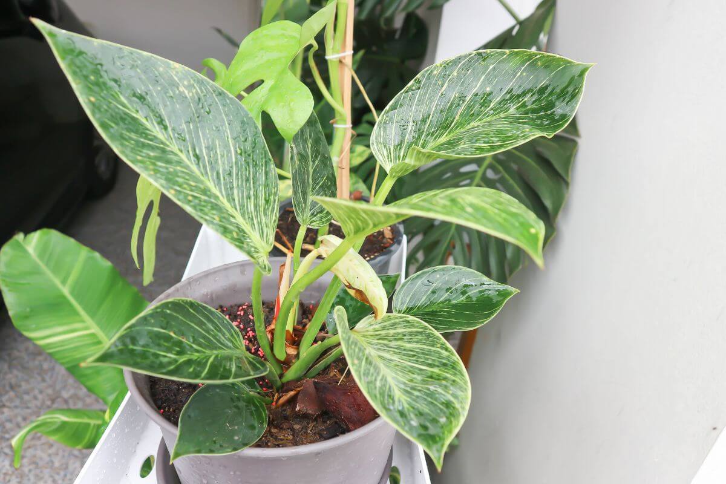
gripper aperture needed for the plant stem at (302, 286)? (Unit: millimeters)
About 8 millimeters
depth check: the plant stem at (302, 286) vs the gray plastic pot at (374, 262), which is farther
The gray plastic pot
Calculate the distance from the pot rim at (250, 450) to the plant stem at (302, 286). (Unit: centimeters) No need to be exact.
About 12 centimeters
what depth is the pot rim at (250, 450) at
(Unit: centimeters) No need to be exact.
About 48 centimeters
